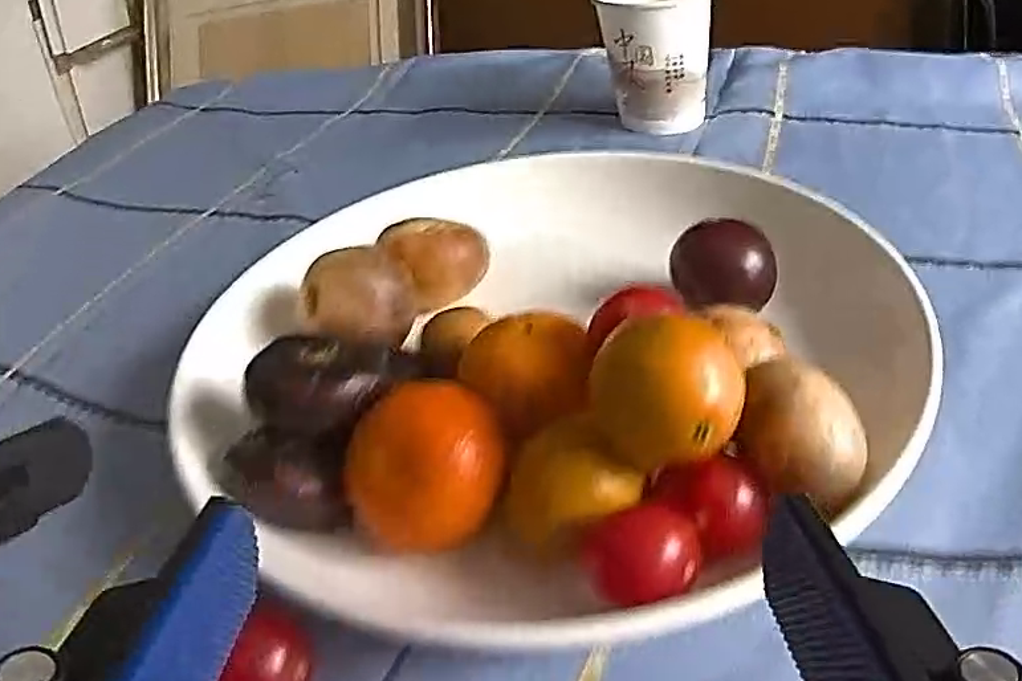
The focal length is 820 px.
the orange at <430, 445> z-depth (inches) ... 8.1
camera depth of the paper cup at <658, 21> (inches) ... 17.3
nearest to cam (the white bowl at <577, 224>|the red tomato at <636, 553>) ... red tomato
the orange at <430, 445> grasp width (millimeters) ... 43
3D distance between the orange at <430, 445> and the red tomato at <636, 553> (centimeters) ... 6.0
